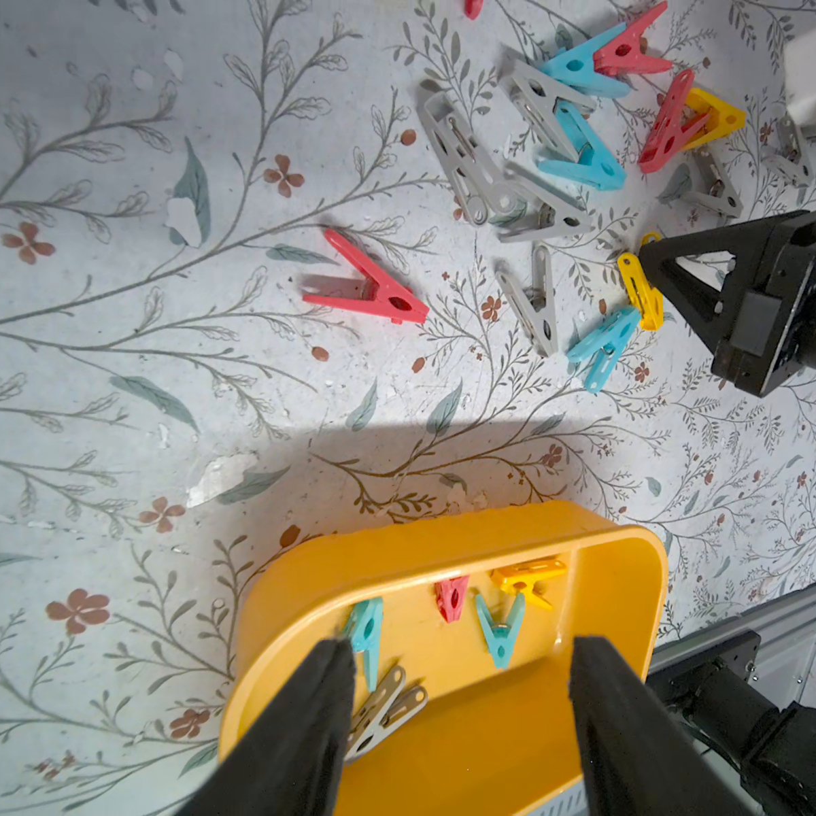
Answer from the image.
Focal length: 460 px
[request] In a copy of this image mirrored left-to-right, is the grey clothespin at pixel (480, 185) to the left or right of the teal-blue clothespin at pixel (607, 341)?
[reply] right
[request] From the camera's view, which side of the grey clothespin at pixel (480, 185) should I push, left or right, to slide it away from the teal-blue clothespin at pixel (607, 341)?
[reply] right
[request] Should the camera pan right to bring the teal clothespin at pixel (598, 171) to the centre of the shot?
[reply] yes
